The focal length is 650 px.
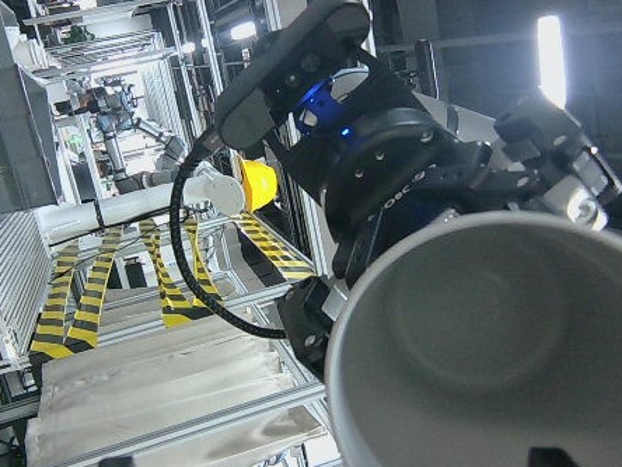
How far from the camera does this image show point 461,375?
0.636ft

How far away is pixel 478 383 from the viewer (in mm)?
193

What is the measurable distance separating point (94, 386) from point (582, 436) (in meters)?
3.013

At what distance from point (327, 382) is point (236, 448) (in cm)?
222.9

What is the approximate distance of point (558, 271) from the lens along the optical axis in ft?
0.584

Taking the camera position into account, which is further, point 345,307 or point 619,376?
point 619,376

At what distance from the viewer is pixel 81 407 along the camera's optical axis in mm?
2765

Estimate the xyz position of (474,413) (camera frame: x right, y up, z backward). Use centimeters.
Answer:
(4.6, -5.0, -18.4)

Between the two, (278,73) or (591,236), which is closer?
(591,236)

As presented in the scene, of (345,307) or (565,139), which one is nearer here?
(345,307)

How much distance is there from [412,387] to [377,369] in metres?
0.016

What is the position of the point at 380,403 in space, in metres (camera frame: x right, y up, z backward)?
(0.018, -0.043, -0.167)

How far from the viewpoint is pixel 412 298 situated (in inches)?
7.66

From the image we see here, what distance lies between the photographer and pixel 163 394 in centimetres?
276.1

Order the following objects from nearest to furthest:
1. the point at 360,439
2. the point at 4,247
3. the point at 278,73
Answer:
the point at 360,439 → the point at 278,73 → the point at 4,247

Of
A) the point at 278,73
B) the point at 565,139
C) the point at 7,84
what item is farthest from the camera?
the point at 7,84

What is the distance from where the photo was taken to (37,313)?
7.224 feet

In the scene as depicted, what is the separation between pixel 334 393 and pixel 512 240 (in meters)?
0.072

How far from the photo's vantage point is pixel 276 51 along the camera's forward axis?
0.287 meters

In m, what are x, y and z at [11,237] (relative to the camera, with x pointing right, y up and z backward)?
(-1.003, -0.014, -2.133)

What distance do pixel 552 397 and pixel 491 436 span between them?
0.020m

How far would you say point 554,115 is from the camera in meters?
0.237

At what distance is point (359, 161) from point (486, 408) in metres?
0.130
